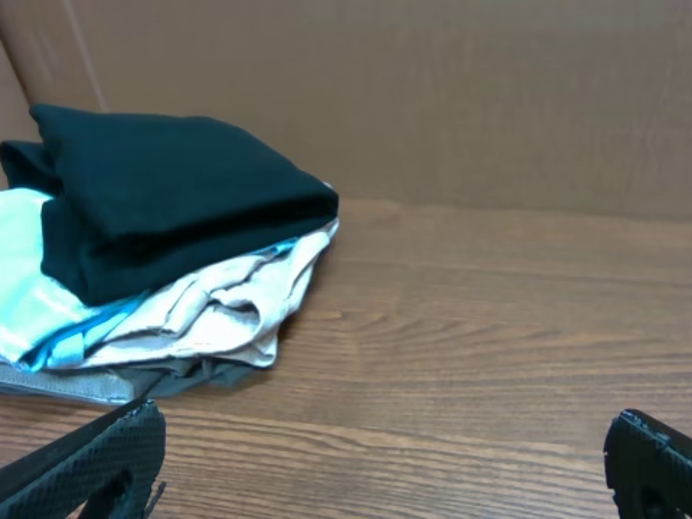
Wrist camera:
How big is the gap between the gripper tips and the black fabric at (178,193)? 29.5 cm
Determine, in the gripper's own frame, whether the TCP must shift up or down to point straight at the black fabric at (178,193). down
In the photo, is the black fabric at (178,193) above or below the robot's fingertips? above
